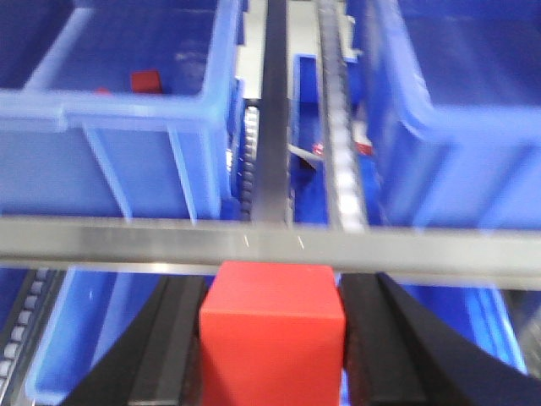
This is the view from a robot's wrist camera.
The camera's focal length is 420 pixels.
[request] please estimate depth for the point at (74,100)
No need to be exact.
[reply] Roughly 32 cm from the viewpoint.
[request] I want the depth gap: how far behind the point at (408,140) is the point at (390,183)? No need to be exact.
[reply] That's about 6 cm.
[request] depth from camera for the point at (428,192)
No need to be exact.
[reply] Depth: 40 cm.
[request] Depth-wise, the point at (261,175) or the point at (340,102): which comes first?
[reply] The point at (261,175) is nearer the lens.
